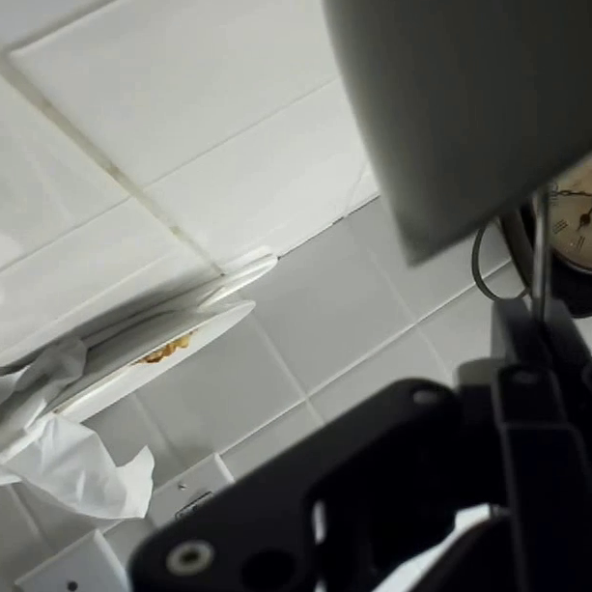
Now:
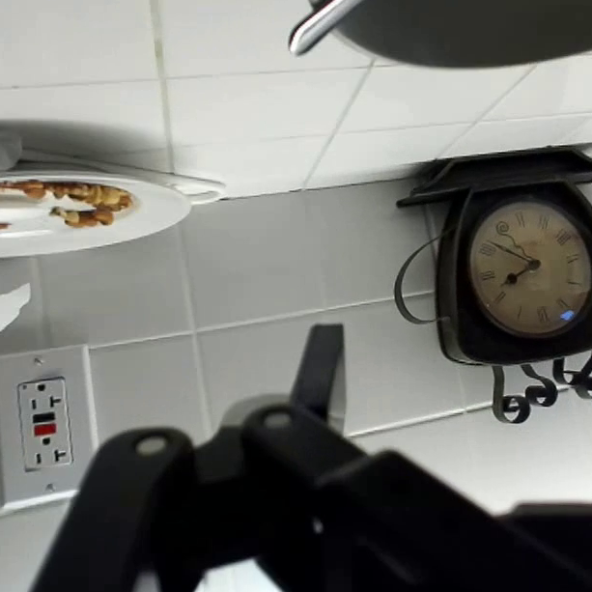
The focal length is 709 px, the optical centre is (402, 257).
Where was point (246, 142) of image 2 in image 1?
[282, 224]
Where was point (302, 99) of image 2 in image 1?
[323, 177]
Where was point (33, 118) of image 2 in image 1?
[82, 321]
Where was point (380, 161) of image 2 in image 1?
hidden
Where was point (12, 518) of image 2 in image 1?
out of view
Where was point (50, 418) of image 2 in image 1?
hidden
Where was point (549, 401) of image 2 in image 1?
out of view
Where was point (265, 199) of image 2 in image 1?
[314, 242]
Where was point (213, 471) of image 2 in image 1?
on the gripper
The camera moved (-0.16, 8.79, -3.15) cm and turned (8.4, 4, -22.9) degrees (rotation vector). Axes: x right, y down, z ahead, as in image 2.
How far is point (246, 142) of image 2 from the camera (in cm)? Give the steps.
Match in image 1: (282, 224)
Lens distortion: small
Without the rotation = (282, 224) rotated by (-8.4, -4, 22.9) degrees = (234, 271)
Shift in y = 271 - 142 = 129 px
Pixels from centre = 271 - 257 = 14 px
Depth = (focal length * move down - pixels from centre * move ahead) / shift = (709 * 8.79 - 14 * (-3.15)) / 129 = (6232.11 - (-44.1)) / 129 = 6276.21 / 129 = 48.7 cm
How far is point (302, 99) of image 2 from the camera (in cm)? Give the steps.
Match in image 1: (323, 177)
Lens distortion: small
Without the rotation = (323, 177) rotated by (-8.4, -4, 22.9) degrees = (292, 244)
Shift in y = 244 - 99 = 145 px
Pixels from centre = 244 - 257 = -13 px
Depth = (focal length * move down - pixels from centre * move ahead) / shift = (709 * 8.79 - (-13) * (-3.15)) / 145 = (6232.11 - 40.95) / 145 = 6191.16 / 145 = 42.7 cm
